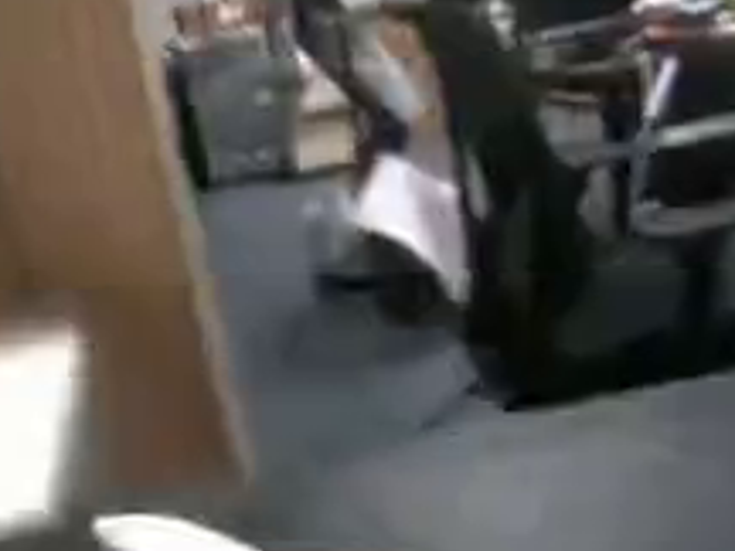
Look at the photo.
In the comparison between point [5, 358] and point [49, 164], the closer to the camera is point [5, 358].
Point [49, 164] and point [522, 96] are 0.7 meters apart.
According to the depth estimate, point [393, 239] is 3.7 meters from the camera.
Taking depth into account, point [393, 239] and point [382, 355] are 0.5 meters apart.
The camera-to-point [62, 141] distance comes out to 1.2 meters.
